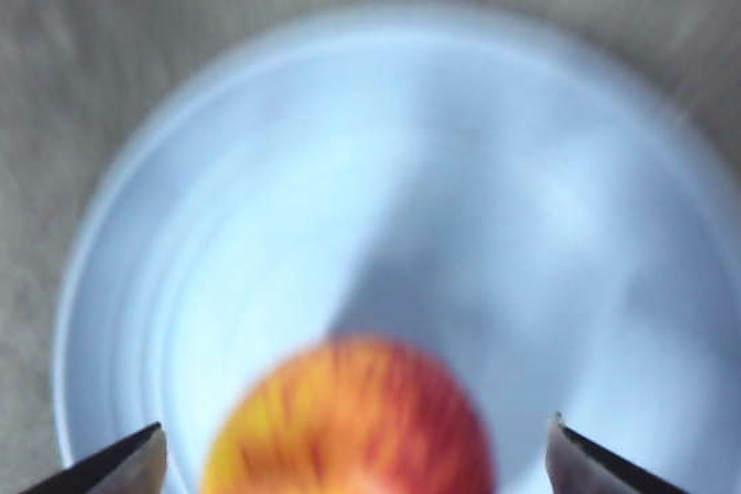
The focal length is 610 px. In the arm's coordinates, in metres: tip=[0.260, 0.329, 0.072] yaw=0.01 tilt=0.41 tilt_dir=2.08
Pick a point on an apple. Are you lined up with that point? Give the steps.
Apple: at (352, 486)
Where the gripper would land: (362, 439)
Offset right in the picture ≈ -0.001 m
Offset up in the picture ≈ -0.009 m
Picture right, in the arm's axes = (cos(yaw), sin(yaw)) = (cos(0.01), sin(0.01)) = (1.000, 0.010)
Picture up, in the arm's axes = (-sin(yaw), cos(yaw)) = (-0.010, 1.000)
Move = offset right × picture right + offset up × picture up = -0.001 × (1.000, 0.010) + (-0.009) × (-0.010, 1.000) = (-0.001, -0.009) m
Target = tip + move = (0.260, 0.329) + (-0.001, -0.009) = (0.259, 0.320) m
Distance to move = √((-0.001)² + (-0.009)²) = 0.009 m
Lined up (within 0.02 m)? 0.009 < 0.02, so yes
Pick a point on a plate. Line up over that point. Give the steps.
Plate: at (460, 204)
Where the gripper would land: (362, 439)
Offset right in the picture ≈ 0.019 m
Offset up in the picture ≈ 0.061 m
Picture right, in the arm's axes = (cos(yaw), sin(yaw)) = (cos(0.01), sin(0.01)) = (1.000, 0.010)
Picture up, in the arm's axes = (-sin(yaw), cos(yaw)) = (-0.010, 1.000)
Move = offset right × picture right + offset up × picture up = 0.019 × (1.000, 0.010) + 0.061 × (-0.010, 1.000) = (0.018, 0.061) m
Target = tip + move = (0.260, 0.329) + (0.018, 0.061) = (0.278, 0.390) m
Distance to move = √(0.018² + 0.061²) = 0.064 m
Lined up before the move (within 0.02 m)? 0.064 ≥ 0.02, so no
